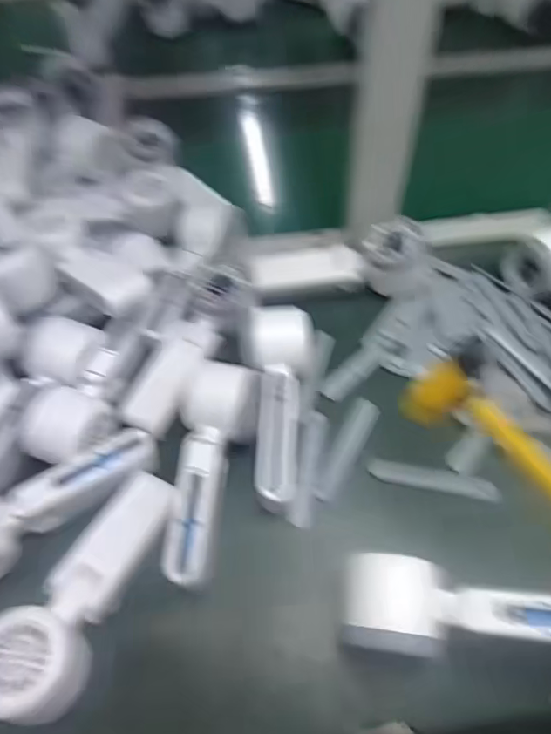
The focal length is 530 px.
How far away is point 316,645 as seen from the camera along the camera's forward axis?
1.211ft

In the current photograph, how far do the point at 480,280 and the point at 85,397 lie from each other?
0.373 m

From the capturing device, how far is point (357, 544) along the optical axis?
39.9 centimetres

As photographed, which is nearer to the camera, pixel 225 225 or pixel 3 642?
pixel 3 642

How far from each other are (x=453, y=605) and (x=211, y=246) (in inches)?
14.29

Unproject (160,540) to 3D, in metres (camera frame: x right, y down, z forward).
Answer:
(-0.077, 0.117, 0.355)

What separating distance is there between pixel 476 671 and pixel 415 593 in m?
0.087

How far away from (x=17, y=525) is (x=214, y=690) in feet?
0.582

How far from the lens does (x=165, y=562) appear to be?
34.6cm

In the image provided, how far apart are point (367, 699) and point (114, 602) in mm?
181

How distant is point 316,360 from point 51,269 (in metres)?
0.240

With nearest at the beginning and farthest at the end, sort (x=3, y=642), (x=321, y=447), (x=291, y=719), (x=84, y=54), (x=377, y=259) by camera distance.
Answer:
(x=3, y=642)
(x=291, y=719)
(x=321, y=447)
(x=377, y=259)
(x=84, y=54)

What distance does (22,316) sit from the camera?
41.4 cm

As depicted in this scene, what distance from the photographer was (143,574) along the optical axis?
353 mm

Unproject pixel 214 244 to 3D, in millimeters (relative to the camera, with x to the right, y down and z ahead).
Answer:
(-59, -118, 505)

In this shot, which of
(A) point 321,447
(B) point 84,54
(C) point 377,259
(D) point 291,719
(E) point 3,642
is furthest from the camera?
(B) point 84,54

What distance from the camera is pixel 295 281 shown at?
0.494 metres

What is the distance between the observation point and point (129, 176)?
593mm

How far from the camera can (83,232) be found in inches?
18.90

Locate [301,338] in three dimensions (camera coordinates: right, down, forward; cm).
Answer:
(2.2, -2.4, 44.6)

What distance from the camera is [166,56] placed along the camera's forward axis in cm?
84.3

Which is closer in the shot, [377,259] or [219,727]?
[219,727]
